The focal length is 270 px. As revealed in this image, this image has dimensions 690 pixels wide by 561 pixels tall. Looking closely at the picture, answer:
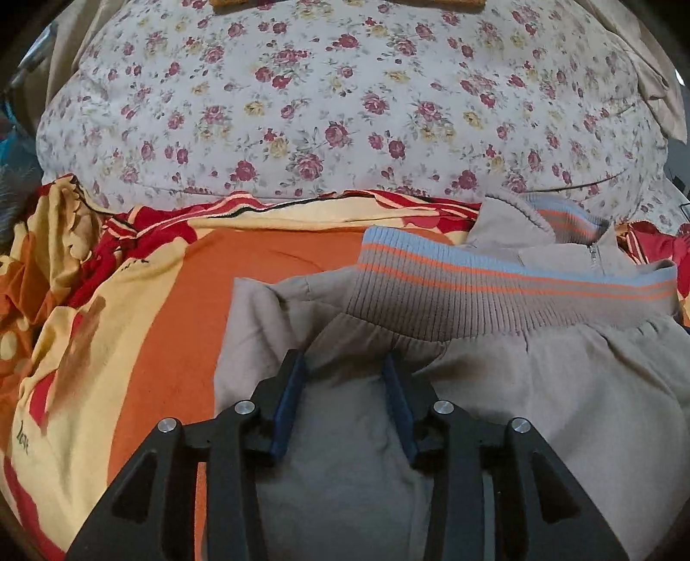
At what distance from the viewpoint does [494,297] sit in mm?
122

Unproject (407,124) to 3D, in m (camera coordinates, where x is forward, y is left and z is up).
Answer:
(0.249, -0.070, 0.184)

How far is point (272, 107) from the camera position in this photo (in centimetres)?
24.4

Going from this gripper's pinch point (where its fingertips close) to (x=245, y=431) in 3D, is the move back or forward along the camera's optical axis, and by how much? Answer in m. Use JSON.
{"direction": "back", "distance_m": 0.063}

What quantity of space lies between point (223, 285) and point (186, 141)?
0.226 m

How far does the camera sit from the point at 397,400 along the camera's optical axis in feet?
0.289

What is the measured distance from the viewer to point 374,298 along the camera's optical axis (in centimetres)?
12.1

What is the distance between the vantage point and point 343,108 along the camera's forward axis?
9.68 inches

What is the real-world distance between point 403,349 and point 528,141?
337 millimetres

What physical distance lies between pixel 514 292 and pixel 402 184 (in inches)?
7.74

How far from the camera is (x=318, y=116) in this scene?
0.813 feet

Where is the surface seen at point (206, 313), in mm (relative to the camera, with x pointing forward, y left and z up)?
(159, 92, -16)

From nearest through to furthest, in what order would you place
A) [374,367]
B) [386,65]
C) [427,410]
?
1. [427,410]
2. [374,367]
3. [386,65]

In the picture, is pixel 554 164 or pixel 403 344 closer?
pixel 403 344

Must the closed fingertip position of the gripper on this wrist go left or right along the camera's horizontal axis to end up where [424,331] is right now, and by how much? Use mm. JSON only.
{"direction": "right", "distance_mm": 37}

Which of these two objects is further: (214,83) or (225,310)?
(214,83)

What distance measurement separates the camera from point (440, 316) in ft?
0.394

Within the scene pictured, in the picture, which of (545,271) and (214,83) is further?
(214,83)

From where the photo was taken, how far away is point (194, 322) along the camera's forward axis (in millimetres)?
153

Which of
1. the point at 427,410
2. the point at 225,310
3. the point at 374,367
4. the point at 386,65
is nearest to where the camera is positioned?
the point at 427,410

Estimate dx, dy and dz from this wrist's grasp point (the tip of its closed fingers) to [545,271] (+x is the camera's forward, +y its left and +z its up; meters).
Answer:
(0.001, -0.126, 0.046)

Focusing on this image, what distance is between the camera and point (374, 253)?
126 millimetres

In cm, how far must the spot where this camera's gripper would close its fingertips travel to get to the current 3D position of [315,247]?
11.4

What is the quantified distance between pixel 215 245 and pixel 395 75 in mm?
280

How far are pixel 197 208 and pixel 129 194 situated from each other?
0.132 m

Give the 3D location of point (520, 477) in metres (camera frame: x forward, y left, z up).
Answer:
(0.042, -0.044, -0.047)

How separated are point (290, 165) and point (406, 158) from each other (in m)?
0.128
